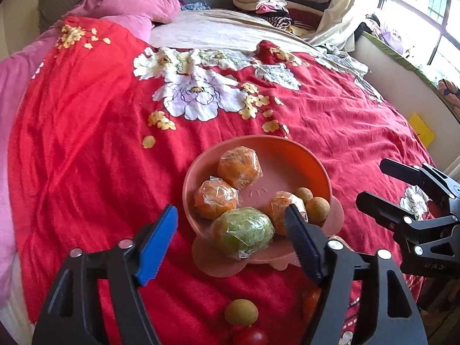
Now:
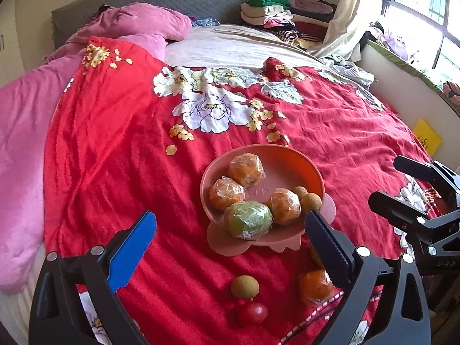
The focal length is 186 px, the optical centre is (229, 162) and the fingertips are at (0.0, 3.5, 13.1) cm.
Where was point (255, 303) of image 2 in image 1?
[254, 329]
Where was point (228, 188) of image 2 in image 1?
[218, 192]
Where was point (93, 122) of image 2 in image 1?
[61, 111]
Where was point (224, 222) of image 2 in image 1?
[214, 236]
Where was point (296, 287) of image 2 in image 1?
[300, 308]
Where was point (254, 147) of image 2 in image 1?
[249, 139]
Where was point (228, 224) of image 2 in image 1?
[219, 240]
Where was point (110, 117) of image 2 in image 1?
[82, 104]
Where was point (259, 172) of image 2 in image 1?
[256, 171]
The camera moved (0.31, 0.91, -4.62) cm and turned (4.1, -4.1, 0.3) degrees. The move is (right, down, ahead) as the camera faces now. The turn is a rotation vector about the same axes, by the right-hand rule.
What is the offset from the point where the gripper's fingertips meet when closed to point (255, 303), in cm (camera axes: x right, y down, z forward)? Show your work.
Same point in image 1: (254, 329)
Lens distortion: too large to triangulate
Depth: about 13.8 cm
Right of the camera: about 2.5 cm
Down from the camera: about 13.4 cm
From the fingertips = (right, down, depth) - fingertips = (2.5, 13.4, 13.8) - (0.0, 3.5, 13.1) = (2.5, 9.9, 0.7) cm
If I closed now, would that point be between the fingertips? no
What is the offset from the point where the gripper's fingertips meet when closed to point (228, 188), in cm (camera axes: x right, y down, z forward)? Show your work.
Same point in image 1: (218, 192)
Lens distortion: small
Corrected for the turn = (218, 192) rotated by (-4.1, 4.1, -0.3) degrees = (231, 206)
Shift in y = 206 - 188 = 18 px
Pixels from centre = 206 - 162 = 44 px
Depth = (focal length * move down - pixels from centre * move ahead) / shift = (186 * 0.91 - 44 * (-4.62)) / 18 = (169.26 - (-203.28)) / 18 = 372.54 / 18 = 20.7 cm
Right of the camera = (x - centre x) * depth / focal length = (228 - 229) * 20.7 / 186 = -0.1 cm
Down from the camera = (y - centre y) * depth / focal length = (188 - 162) * 20.7 / 186 = 2.9 cm
From the fingertips = (right, down, depth) - fingertips = (-0.1, 2.9, 20.7) - (0.0, 3.5, 13.1) = (-0.1, -0.6, 7.6) cm
If I closed now, would that point be between the fingertips? no
